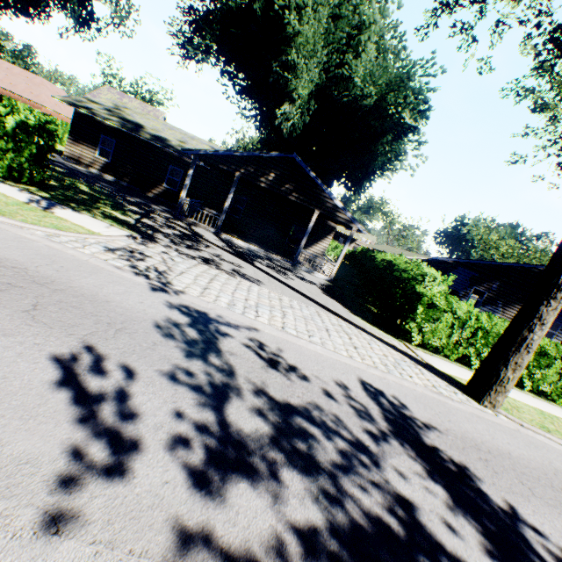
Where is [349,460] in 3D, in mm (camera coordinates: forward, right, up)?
(3527, 865, -2254)

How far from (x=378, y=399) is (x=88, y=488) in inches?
185

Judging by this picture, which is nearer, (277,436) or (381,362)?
(277,436)

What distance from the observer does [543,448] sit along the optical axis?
650 cm

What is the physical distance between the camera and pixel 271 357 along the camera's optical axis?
17.0ft

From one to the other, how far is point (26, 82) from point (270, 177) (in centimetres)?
6059

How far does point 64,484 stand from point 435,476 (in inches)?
172

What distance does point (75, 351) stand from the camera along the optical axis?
10.9ft

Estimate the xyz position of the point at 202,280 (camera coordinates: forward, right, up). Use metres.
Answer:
(7.50, -2.10, 0.01)

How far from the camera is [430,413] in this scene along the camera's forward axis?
5738mm

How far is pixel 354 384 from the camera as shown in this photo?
18.2ft

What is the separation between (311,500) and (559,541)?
375 cm

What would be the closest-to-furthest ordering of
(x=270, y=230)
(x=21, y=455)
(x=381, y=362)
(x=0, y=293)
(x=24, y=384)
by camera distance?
1. (x=21, y=455)
2. (x=24, y=384)
3. (x=0, y=293)
4. (x=381, y=362)
5. (x=270, y=230)

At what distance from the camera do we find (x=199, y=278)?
24.7 feet

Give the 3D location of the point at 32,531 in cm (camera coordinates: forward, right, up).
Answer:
(177, -157, -158)

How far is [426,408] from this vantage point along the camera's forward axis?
19.2 ft

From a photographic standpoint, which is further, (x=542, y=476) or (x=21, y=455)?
(x=542, y=476)

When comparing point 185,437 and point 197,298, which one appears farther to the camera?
point 197,298

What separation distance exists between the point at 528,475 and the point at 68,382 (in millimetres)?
7352

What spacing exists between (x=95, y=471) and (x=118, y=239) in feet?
22.9

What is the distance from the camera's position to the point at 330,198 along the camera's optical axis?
1641cm

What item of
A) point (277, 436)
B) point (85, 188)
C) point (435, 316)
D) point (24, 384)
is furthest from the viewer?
point (85, 188)

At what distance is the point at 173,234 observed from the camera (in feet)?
38.8
